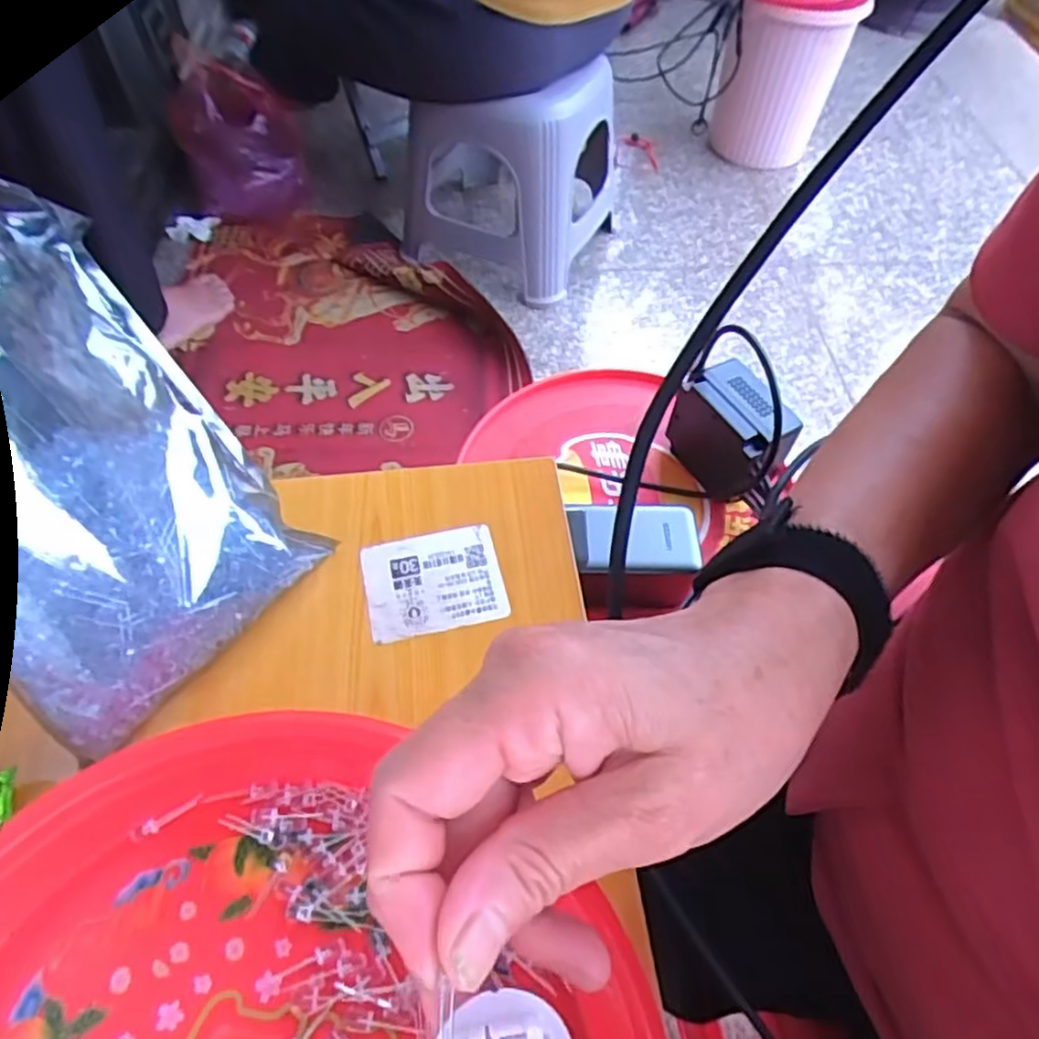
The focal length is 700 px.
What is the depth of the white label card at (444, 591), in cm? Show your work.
Edges: (365, 598), (500, 568)
Physical size ≈ 6.1 cm
Size in the image = sqrt((500 - 365)^2 + (598 - 568)^2) = 138 px
Distance from the camera = focal length * physical size / size in the image = 700 * 6.1 / 138 = 30.9 cm
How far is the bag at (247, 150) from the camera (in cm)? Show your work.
Edges: (231, 66), (232, 221)
Physical size ≈ 26.9 cm
Size in the image = sqrt((232 - 231)^2 + (221 - 66)^2) = 155 px
Distance from the camera = focal length * physical size / size in the image = 700 * 26.9 / 155 = 121.5 cm
